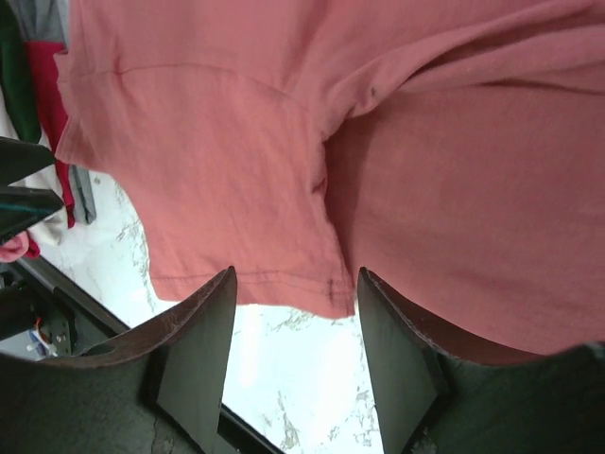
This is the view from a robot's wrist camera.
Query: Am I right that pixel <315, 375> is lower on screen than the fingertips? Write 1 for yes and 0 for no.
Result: 1
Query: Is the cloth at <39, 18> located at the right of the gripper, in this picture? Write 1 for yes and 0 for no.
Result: 0
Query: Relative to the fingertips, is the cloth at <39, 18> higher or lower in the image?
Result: higher
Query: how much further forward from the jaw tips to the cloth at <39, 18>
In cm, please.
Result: 23.6
